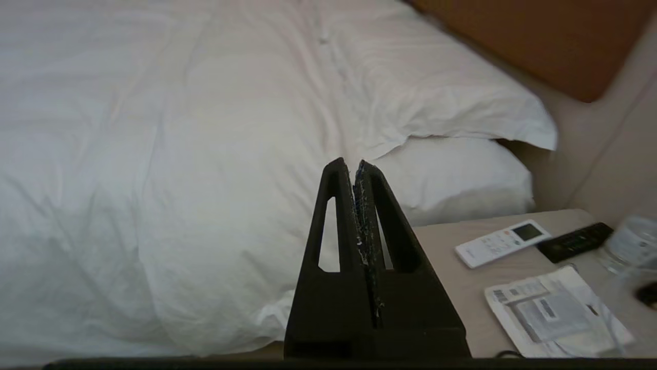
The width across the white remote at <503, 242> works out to 49 millimeters.
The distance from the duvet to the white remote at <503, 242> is 668 millimeters.
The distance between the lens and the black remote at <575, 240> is 626 millimeters.
